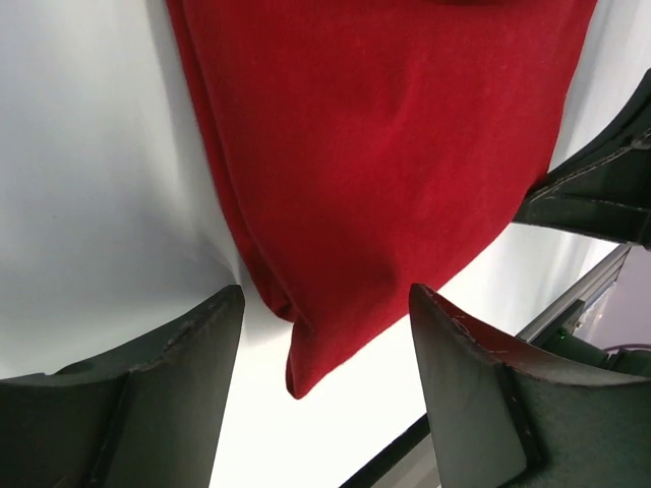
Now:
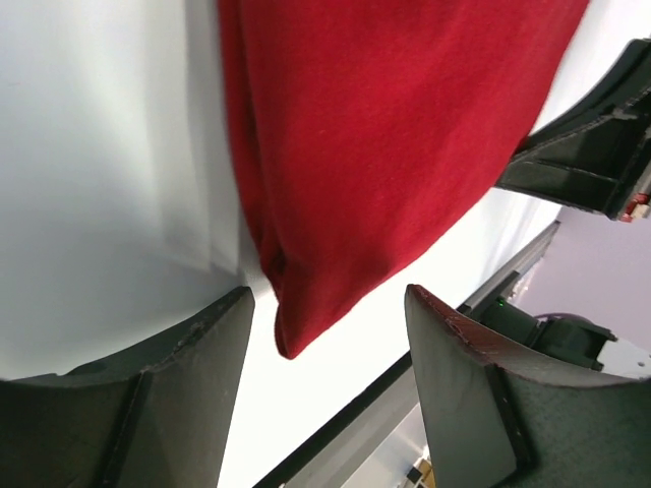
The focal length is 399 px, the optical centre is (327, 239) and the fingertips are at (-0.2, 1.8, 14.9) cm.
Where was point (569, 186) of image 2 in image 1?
[598, 218]
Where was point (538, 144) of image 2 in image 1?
[558, 180]
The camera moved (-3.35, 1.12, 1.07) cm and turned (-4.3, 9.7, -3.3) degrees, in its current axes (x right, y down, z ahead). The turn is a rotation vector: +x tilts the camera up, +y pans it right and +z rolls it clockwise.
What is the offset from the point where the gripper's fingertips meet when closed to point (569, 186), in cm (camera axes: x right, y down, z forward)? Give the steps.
Match in image 1: (598, 218)
Lens distortion: small
Corrected for the turn = (598, 218) rotated by (4.3, -9.7, 3.3) degrees = (511, 204)
Disparity in x = 511 − 569 = -58 px
Pixels from centre = 511 − 327 = 184 px
Depth = (focal length × move right − pixels from centre × move ahead) ÷ disparity = (399 × (-3.35) − 184 × 1.07) ÷ (-58) = (-1336.65 − 196.88) ÷ (-58) = -1533.53 ÷ (-58) = 26.4 cm
Right of the camera = (x − centre x) × depth ÷ focal length = (569 − 327) × 26.4 ÷ 399 = 16.0 cm
Down from the camera = (y − centre y) × depth ÷ focal length = (186 − 239) × 26.4 ÷ 399 = -3.5 cm
From the fingertips = (right, down, depth) − fingertips = (16.0, -3.5, 26.4) − (-0.2, 1.8, 14.9) = (16.2, -5.3, 11.5) cm
Would closing now pinch that exact spot? no
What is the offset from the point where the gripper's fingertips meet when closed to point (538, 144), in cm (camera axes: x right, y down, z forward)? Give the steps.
Match in image 1: (558, 180)
Lens distortion: small
Corrected for the turn = (558, 180) rotated by (4.3, -9.7, 3.3) degrees = (481, 166)
Disparity in x = 481 − 538 = -57 px
Pixels from centre = 481 − 327 = 154 px
Depth = (focal length × move right − pixels from centre × move ahead) ÷ disparity = (399 × (-3.35) − 154 × 1.07) ÷ (-57) = (-1336.65 − 164.78) ÷ (-57) = -1501.43 ÷ (-57) = 26.3 cm
Right of the camera = (x − centre x) × depth ÷ focal length = (538 − 327) × 26.3 ÷ 399 = 13.9 cm
Down from the camera = (y − centre y) × depth ÷ focal length = (144 − 239) × 26.3 ÷ 399 = -6.3 cm
From the fingertips = (right, down, depth) − fingertips = (13.9, -6.3, 26.3) − (-0.2, 1.8, 14.9) = (14.1, -8.1, 11.4) cm
Would closing now pinch that exact spot? no
